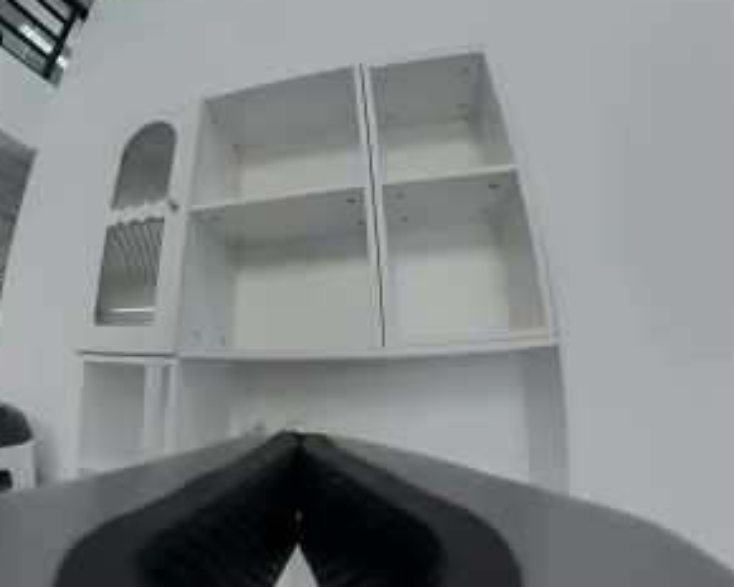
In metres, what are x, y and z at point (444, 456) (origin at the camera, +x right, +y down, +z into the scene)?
(0.178, 0.366, 0.840)

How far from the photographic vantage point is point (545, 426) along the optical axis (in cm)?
69.9

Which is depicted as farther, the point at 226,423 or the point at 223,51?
the point at 223,51

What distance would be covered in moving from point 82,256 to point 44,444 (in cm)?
74.3

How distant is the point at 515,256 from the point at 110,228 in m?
0.93

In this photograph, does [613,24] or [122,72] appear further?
[122,72]

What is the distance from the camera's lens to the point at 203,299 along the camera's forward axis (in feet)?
2.65

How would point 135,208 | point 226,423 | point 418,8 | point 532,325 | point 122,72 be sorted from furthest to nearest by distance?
point 122,72 > point 418,8 > point 226,423 > point 135,208 > point 532,325

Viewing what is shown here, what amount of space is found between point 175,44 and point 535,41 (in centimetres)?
147.4

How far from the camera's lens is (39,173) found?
4.793ft

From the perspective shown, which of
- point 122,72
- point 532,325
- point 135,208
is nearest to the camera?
point 532,325

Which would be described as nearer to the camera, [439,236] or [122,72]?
[439,236]

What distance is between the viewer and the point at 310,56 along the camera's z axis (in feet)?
3.71

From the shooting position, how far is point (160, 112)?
33.02 inches

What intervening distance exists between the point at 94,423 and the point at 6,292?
1.25 m

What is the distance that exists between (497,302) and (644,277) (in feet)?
1.11

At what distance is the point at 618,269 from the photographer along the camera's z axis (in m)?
0.80

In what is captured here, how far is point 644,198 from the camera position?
0.82m

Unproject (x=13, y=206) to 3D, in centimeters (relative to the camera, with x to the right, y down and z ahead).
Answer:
(-308.9, -71.8, 244.3)

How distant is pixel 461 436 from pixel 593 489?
0.956 ft

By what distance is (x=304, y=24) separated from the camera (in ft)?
3.89

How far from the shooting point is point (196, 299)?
2.550 ft

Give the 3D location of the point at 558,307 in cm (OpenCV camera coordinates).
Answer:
(32.2, 2.7, 62.8)
